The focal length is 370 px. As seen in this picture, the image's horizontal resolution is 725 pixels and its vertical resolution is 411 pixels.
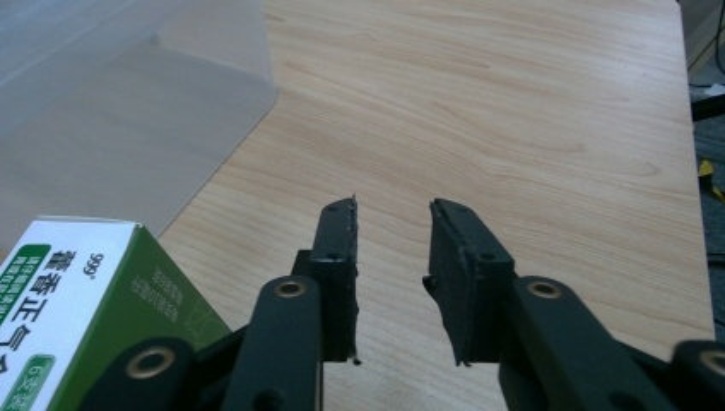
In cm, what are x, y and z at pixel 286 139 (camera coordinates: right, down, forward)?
(-4.8, -4.1, 23.5)

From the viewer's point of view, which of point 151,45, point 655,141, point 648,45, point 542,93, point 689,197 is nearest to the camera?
point 151,45

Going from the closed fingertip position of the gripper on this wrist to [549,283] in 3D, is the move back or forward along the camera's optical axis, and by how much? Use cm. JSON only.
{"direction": "back", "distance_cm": 4.2}

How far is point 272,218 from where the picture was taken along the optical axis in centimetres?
20.1

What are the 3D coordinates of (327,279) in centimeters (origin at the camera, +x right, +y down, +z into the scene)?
(-0.7, 1.5, 7.6)

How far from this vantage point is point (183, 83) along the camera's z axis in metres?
0.18

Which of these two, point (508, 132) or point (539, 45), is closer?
point (508, 132)

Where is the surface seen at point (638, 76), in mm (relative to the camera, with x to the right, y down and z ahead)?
(205, -95, 273)

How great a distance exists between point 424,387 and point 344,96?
18.9cm

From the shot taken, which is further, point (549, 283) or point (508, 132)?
point (508, 132)

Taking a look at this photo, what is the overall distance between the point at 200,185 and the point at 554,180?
204 mm

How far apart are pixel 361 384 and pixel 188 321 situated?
0.08m

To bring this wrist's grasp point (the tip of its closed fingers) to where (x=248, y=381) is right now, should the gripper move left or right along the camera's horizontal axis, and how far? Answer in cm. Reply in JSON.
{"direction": "left", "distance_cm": 2.4}

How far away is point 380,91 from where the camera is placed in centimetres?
26.3

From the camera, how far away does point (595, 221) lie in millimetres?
199

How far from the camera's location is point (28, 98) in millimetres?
119

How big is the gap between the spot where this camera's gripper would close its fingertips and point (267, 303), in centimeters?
5.4

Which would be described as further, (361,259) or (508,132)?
(508,132)

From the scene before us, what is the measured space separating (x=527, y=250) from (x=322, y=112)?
15.3 centimetres

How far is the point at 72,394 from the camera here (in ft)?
0.23

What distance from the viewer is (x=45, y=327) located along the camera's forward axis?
7.4 cm

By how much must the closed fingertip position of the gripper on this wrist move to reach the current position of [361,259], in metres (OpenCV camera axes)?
(-0.009, 0.021, 0.074)

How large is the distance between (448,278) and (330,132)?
0.17m

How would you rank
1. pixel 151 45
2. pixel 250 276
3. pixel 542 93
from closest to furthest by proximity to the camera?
pixel 151 45 → pixel 250 276 → pixel 542 93

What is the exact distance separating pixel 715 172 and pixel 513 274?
128.1 centimetres

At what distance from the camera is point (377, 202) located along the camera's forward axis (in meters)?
0.21

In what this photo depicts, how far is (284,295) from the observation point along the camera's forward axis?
0.07 m
